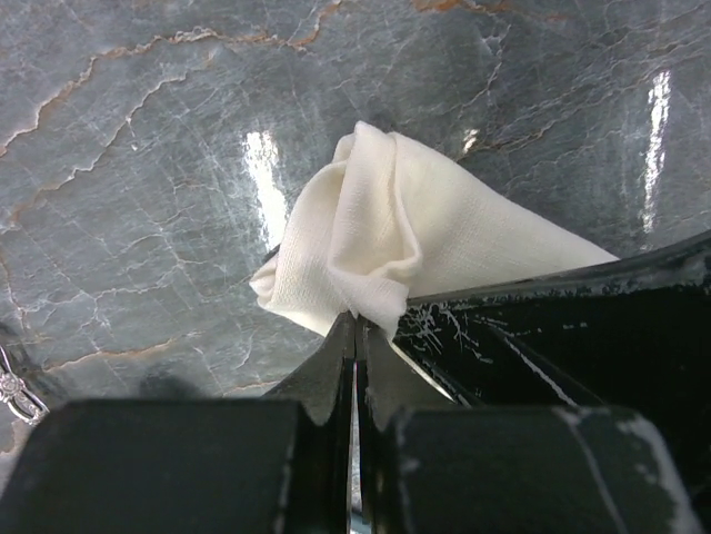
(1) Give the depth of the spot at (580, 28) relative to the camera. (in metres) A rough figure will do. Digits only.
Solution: 0.14
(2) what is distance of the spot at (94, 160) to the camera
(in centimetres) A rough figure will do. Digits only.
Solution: 16
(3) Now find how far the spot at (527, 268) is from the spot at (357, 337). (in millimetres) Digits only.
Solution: 70
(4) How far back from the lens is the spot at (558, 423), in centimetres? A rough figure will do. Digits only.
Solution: 3
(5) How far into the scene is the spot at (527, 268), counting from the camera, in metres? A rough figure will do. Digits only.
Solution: 0.15
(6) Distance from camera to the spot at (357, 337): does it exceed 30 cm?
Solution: no
